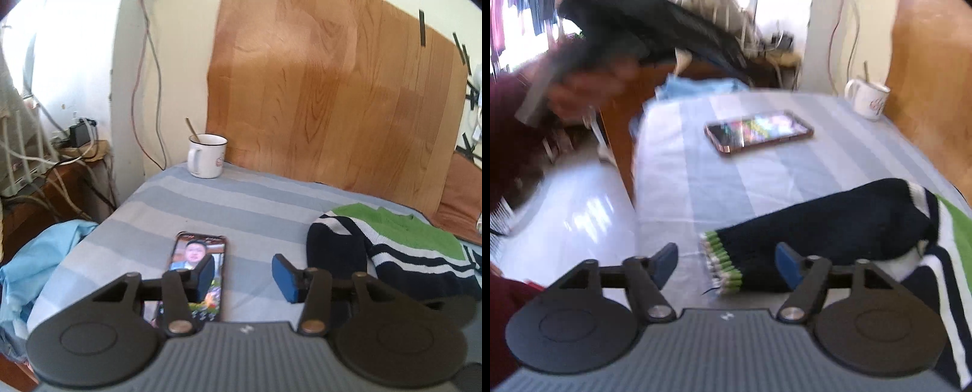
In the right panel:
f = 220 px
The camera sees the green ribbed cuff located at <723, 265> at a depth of 0.176 meters.
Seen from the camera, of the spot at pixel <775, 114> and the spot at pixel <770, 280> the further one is the spot at pixel <775, 114>.
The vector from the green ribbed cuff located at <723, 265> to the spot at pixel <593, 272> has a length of 0.119 meters.
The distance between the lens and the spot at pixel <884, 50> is 0.457 meters.
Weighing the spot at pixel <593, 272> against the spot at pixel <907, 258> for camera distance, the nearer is the spot at pixel <593, 272>.
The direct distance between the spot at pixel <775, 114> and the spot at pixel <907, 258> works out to 0.364 meters.
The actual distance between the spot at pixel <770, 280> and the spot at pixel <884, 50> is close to 0.753 meters.
